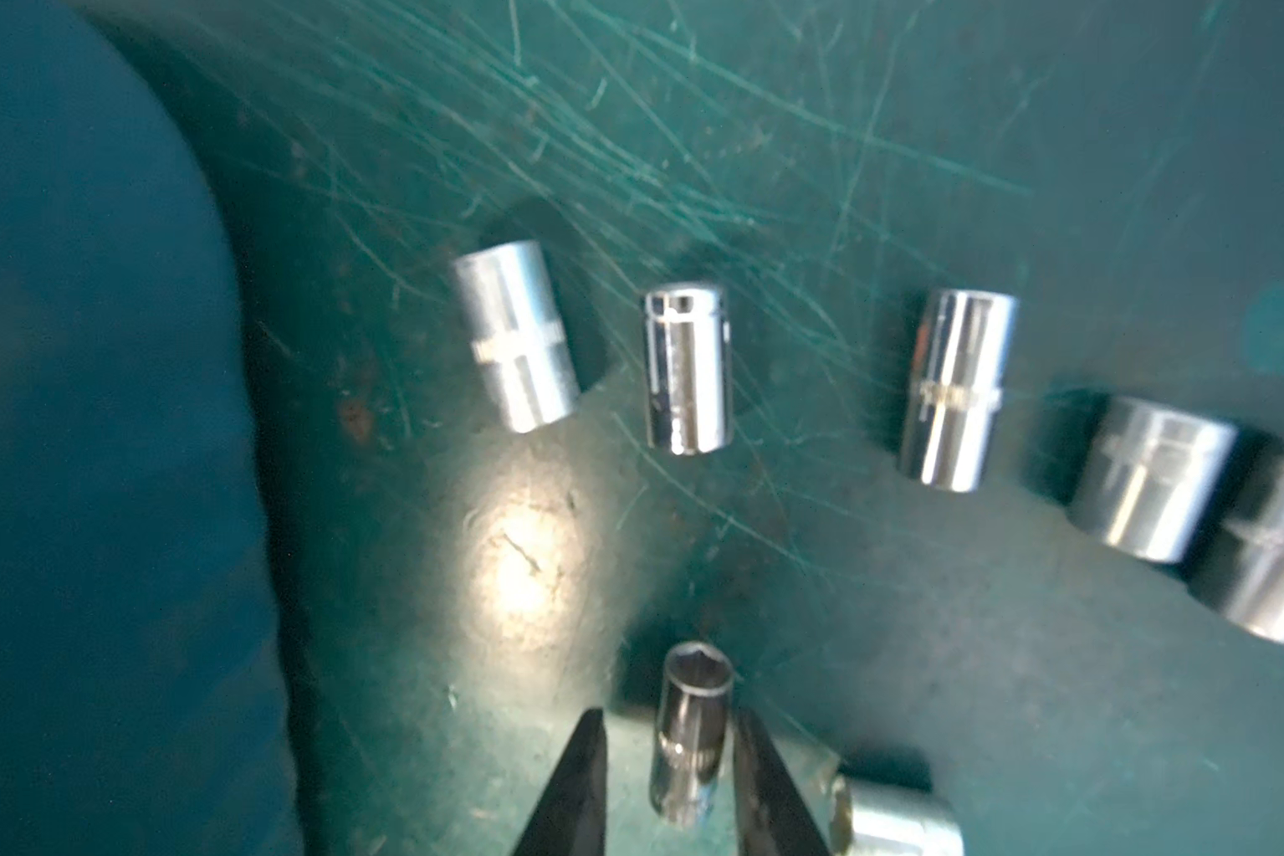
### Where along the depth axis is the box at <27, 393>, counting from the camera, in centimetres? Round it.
about 6 centimetres

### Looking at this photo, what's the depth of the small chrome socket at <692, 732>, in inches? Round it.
about 4 inches

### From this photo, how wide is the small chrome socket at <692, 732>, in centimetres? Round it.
about 1 centimetre

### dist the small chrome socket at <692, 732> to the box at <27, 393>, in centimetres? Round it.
about 9 centimetres

